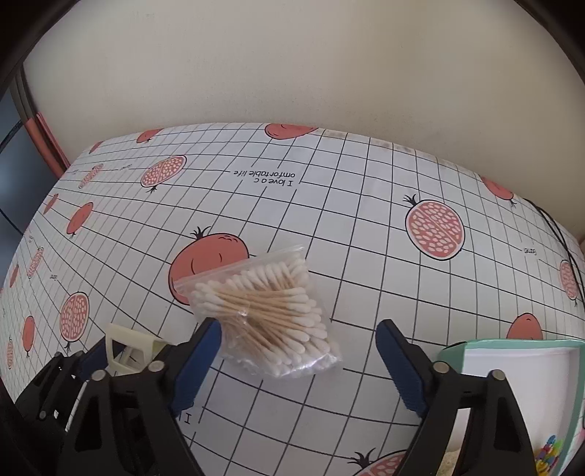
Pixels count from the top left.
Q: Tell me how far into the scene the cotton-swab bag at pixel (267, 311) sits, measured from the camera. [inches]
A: around 4.7 inches
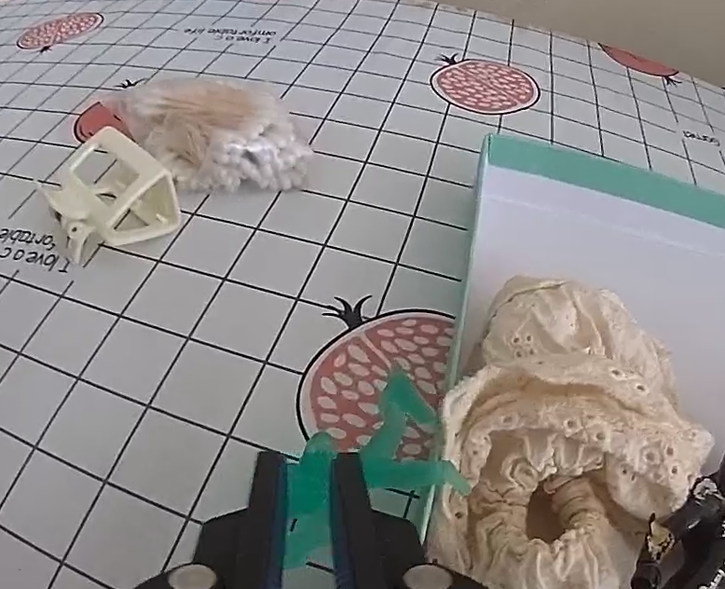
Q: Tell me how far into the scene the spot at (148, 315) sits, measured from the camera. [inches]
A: around 7.8 inches
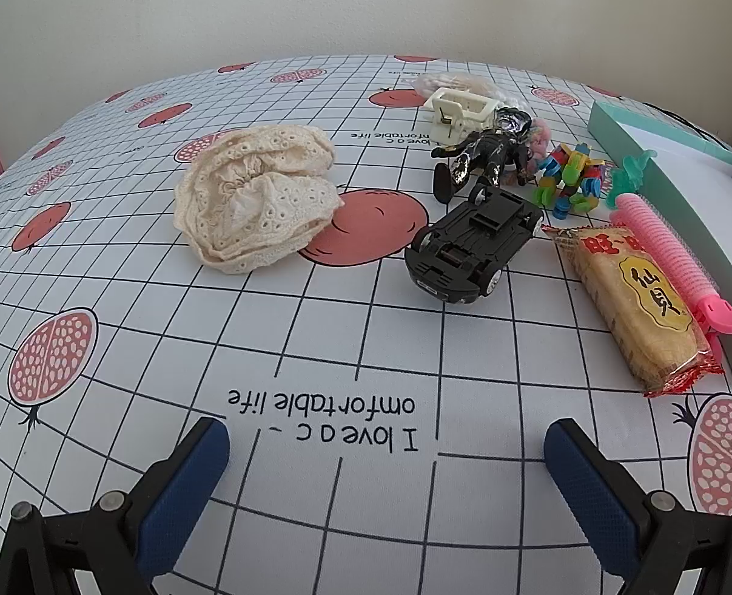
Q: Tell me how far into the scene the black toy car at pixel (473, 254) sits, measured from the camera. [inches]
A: around 5.3 inches
